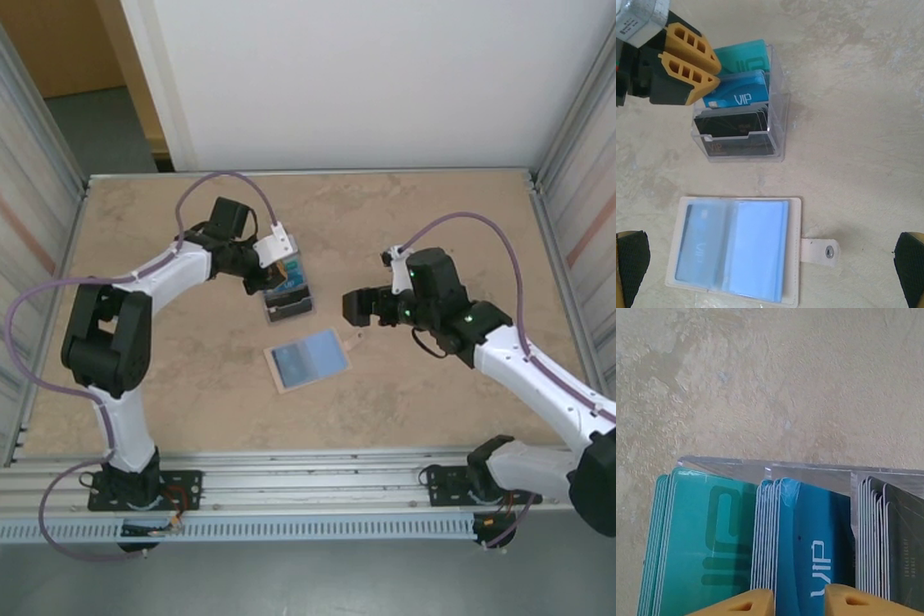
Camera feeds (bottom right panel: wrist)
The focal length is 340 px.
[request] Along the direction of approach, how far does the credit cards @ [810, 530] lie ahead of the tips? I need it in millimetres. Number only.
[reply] 38
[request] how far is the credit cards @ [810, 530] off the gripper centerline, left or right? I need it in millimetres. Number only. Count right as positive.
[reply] +5
